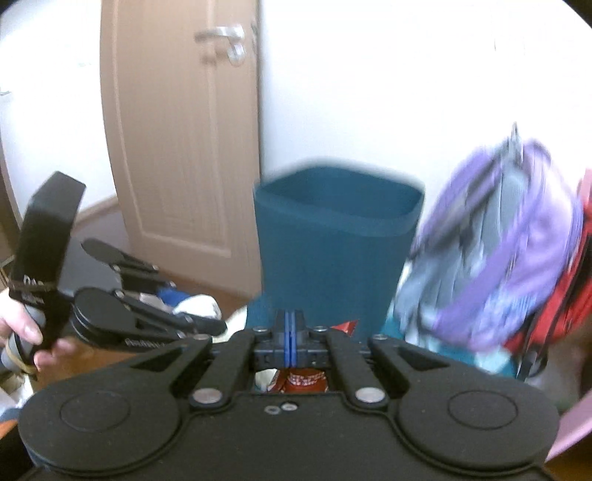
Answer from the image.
Between the spot at (x=413, y=192) and the spot at (x=186, y=278), the one closer to the camera is the spot at (x=413, y=192).
Between the spot at (x=289, y=325) and the spot at (x=127, y=197), the one closer to the camera is the spot at (x=289, y=325).
Between the spot at (x=429, y=84) and the spot at (x=204, y=200), the one closer to the camera is the spot at (x=429, y=84).
The estimated depth of the spot at (x=210, y=200) from the camera is 0.938 m.
The straight-line distance between the spot at (x=413, y=192) and the spot at (x=127, y=197) is 1.153 m.
Measured in 3D, the distance from the spot at (x=204, y=200) to the spot at (x=289, y=325) is 0.913 m.
